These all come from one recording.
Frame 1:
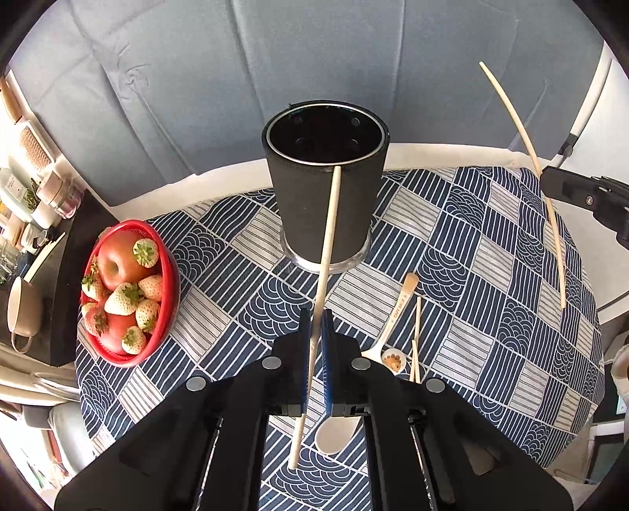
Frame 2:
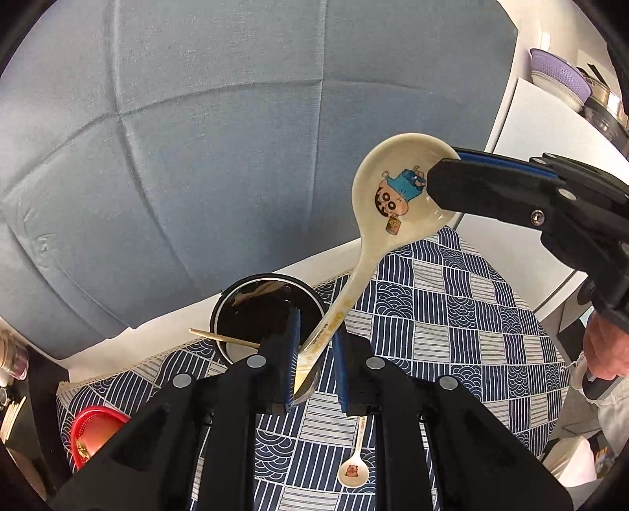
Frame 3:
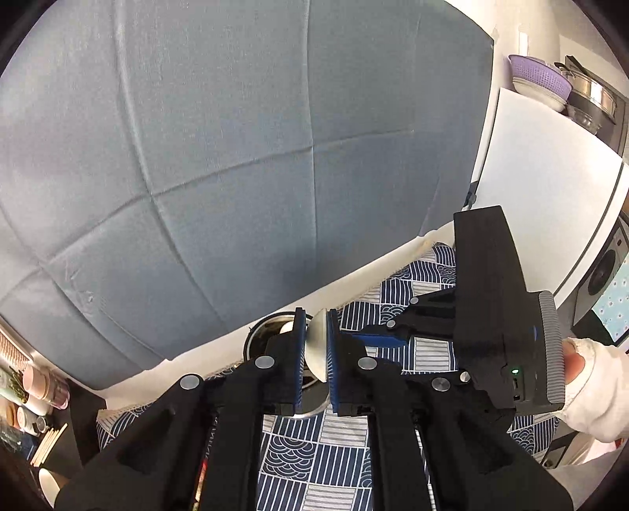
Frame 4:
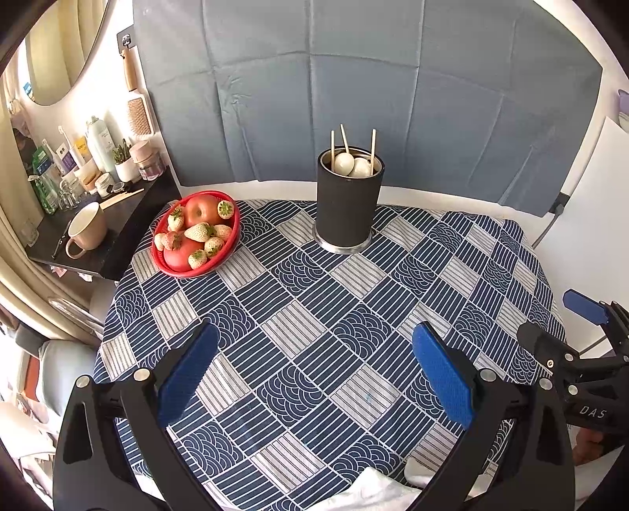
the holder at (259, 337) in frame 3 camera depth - 28 cm
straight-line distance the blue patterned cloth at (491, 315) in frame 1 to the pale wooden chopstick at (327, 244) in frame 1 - 27 cm
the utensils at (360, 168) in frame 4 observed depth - 39 cm
